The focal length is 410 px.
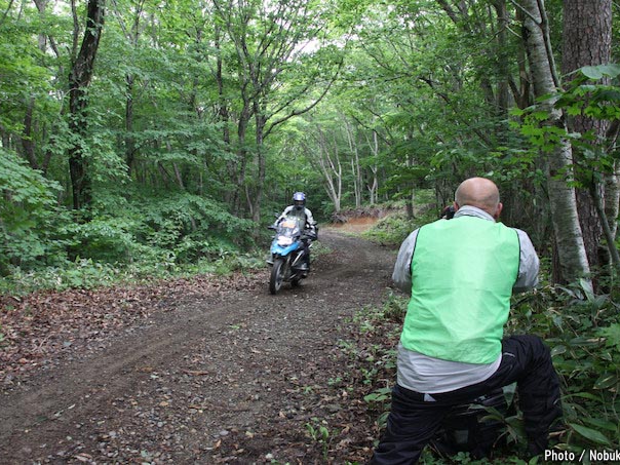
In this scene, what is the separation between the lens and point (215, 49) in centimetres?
1341

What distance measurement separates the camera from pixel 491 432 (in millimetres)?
2584

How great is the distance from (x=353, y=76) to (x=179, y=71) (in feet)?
17.2

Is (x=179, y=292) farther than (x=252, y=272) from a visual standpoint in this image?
No

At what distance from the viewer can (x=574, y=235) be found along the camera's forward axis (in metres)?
3.69

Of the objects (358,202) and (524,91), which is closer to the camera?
(524,91)

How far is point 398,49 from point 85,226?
14.9m

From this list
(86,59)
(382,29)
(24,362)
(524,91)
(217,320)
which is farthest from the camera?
(382,29)

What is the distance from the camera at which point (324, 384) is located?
4239 mm

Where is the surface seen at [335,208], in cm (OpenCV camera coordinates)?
(239, -222, 3878)

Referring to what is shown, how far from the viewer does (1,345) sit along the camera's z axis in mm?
5091

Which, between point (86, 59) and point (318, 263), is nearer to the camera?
point (86, 59)

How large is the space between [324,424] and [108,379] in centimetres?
237

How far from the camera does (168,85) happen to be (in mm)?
12896

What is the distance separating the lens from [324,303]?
753 cm

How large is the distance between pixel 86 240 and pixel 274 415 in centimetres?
904

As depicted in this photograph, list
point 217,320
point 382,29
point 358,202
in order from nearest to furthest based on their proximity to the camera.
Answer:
1. point 217,320
2. point 382,29
3. point 358,202

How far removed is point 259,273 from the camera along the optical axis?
1068cm

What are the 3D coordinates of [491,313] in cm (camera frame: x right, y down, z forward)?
(97, 44, 218)

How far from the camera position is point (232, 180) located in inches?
622

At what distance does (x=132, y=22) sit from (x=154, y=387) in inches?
543

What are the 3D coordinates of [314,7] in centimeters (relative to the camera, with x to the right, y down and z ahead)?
(16, -750, 1378)

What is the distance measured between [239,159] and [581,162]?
40.6ft
